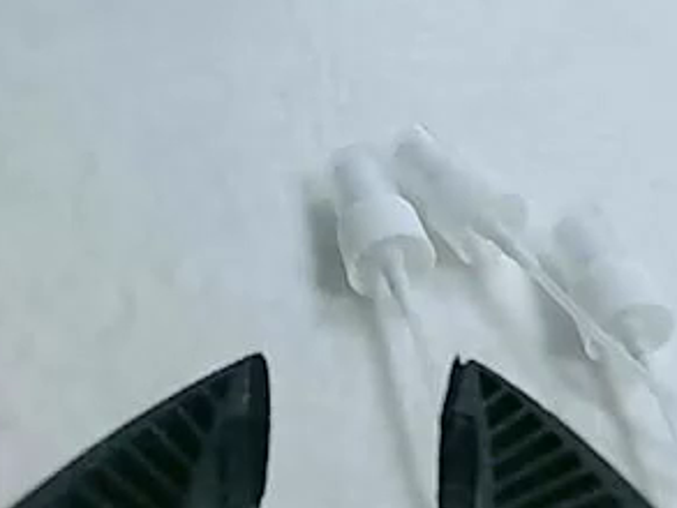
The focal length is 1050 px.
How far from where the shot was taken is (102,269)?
0.309m

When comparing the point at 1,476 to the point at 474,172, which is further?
the point at 474,172

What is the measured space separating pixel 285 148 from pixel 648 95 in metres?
0.142

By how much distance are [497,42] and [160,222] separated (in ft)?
0.531

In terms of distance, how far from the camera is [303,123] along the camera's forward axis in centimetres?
36.3

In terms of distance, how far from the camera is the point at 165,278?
0.309m

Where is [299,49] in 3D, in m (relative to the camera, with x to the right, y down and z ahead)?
(-0.015, -0.077, 0.392)

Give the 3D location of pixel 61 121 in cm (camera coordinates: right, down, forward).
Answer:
(-9.4, -4.5, 35.2)

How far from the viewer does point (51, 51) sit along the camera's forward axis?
0.377 meters

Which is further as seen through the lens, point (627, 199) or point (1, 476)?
point (627, 199)

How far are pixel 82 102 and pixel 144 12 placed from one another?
0.058 metres

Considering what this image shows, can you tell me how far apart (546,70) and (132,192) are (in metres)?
0.168

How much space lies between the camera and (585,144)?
37.2cm

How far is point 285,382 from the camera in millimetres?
288

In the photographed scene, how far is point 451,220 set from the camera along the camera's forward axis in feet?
1.070

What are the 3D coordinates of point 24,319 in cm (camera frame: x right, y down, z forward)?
(-8.9, 1.9, 29.4)

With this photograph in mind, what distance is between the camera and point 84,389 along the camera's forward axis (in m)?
0.280

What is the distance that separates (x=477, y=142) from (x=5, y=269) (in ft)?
0.538

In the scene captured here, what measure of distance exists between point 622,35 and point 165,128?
7.49 inches

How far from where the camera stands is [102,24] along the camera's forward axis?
15.38 inches
